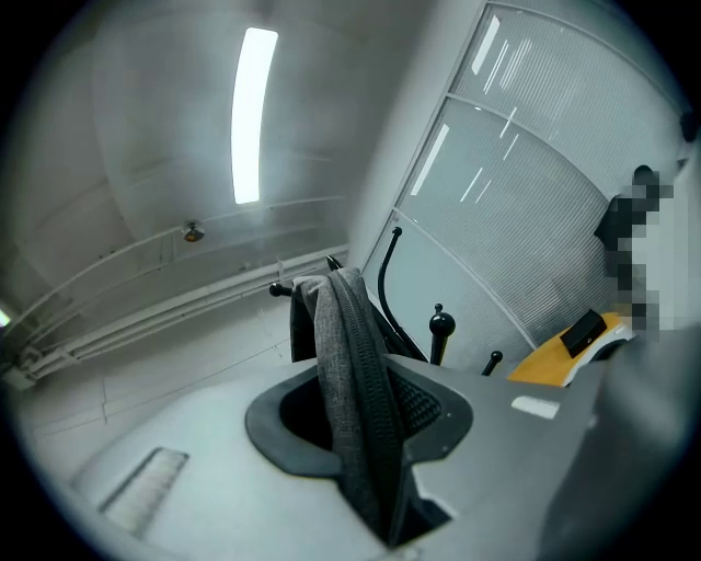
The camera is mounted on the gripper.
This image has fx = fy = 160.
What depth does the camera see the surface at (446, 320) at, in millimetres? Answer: Approximately 124 millimetres.
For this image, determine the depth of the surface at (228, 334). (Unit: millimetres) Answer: Roughly 1503 millimetres.
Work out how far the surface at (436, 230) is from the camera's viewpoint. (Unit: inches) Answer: I'd estimate 49 inches.
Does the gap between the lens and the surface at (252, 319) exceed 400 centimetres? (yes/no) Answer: No
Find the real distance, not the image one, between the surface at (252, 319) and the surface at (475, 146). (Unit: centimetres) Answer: Around 259 centimetres, point to point.
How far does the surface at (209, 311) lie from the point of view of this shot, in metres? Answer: Approximately 1.55 metres.
